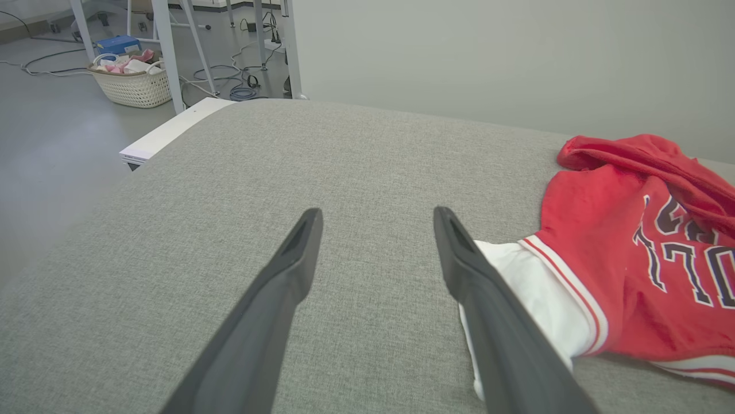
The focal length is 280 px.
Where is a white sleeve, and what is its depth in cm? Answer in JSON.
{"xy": [554, 311], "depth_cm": 16.6}
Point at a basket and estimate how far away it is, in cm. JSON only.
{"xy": [134, 89], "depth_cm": 106.5}
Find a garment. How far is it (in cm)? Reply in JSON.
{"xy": [631, 243], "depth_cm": 21.2}
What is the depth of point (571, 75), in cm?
54.0
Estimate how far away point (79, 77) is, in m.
1.368
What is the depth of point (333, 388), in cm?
16.7
